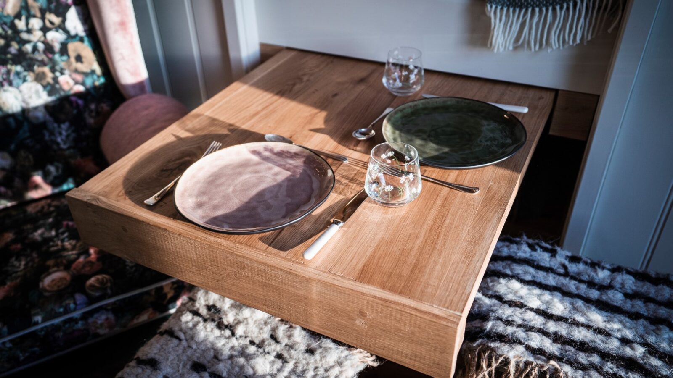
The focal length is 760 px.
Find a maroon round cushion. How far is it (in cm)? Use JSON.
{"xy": [138, 123], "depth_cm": 170.2}
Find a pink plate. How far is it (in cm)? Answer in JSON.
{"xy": [254, 187], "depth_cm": 124.0}
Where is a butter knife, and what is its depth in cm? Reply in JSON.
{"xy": [500, 106], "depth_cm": 144.7}
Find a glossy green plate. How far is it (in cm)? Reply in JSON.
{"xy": [456, 132], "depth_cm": 135.2}
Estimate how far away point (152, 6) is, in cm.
190.3
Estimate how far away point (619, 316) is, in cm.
125.7
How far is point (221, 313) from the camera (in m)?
1.35
